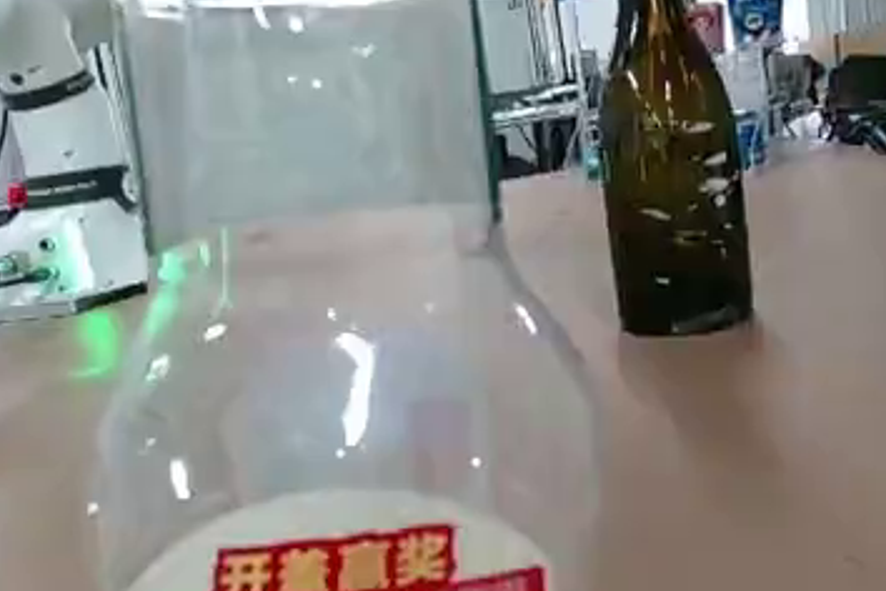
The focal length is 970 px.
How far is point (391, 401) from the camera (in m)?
0.098
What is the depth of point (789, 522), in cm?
34.4
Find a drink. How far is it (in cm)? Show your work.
Position in the image: (674, 159)
Opposite edges: (608, 89), (720, 79)
Apparent size = √((720 − 608)² + (89 − 79)²) = 112 px
True size ≈ 6.7 cm
Depth = focal length × true size ÷ apparent size = 970 × 6.7 ÷ 112 = 58.0 cm
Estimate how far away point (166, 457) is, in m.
0.097
